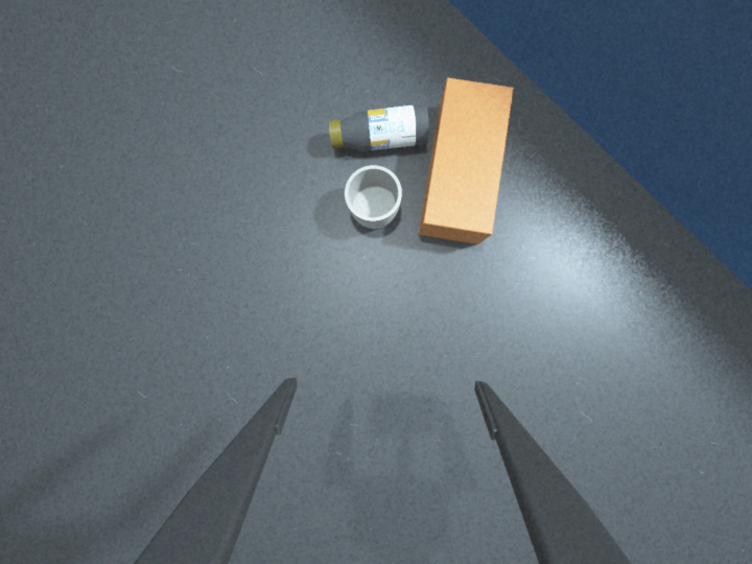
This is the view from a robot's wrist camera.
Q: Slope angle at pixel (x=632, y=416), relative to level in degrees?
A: around 0°
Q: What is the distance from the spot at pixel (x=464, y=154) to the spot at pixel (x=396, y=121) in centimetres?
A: around 8 centimetres
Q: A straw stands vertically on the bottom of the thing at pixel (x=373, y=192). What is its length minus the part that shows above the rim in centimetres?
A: around 4 centimetres
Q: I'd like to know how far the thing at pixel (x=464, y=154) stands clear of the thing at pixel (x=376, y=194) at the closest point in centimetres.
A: around 3 centimetres
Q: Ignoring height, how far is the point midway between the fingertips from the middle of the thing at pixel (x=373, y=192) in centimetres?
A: around 16 centimetres
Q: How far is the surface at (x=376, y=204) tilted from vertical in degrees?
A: around 90°
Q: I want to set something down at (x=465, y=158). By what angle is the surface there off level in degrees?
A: around 0°
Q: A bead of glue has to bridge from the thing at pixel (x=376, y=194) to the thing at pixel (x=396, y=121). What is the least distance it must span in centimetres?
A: around 3 centimetres
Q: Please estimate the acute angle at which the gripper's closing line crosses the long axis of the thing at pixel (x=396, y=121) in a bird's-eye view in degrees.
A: around 7°
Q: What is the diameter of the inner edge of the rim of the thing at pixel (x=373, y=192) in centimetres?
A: around 5 centimetres
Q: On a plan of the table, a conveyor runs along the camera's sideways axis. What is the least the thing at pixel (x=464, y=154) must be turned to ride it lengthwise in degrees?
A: around 80°
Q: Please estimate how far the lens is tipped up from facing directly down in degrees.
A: around 6°
